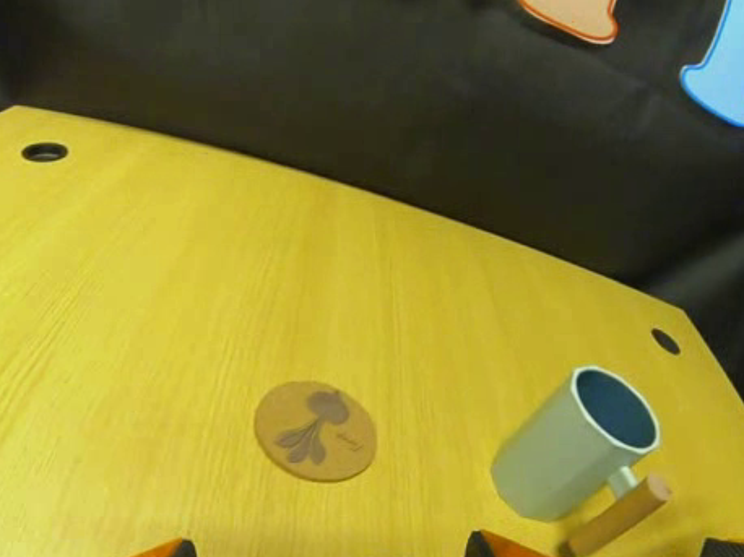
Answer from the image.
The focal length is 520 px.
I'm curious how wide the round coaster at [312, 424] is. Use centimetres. 8 cm
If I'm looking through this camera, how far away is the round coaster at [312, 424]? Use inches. 13 in
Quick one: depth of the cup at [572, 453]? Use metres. 0.29 m
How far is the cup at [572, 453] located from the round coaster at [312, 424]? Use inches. 7 in
